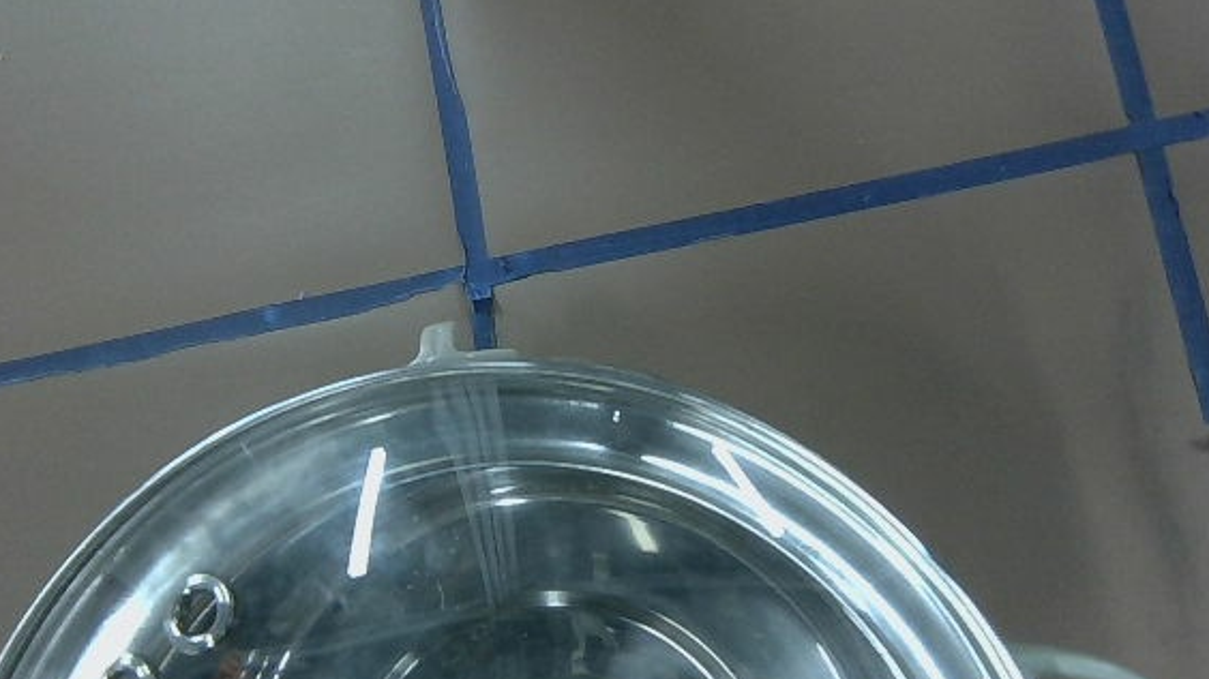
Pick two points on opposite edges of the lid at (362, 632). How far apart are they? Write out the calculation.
Actual span ~ 21.4 cm
Edges: (18, 632), (991, 632)
Span in pixels = 991 - 18 = 973 px
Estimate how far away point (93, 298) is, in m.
0.370
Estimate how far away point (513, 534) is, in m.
0.273
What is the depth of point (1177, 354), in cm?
33.7
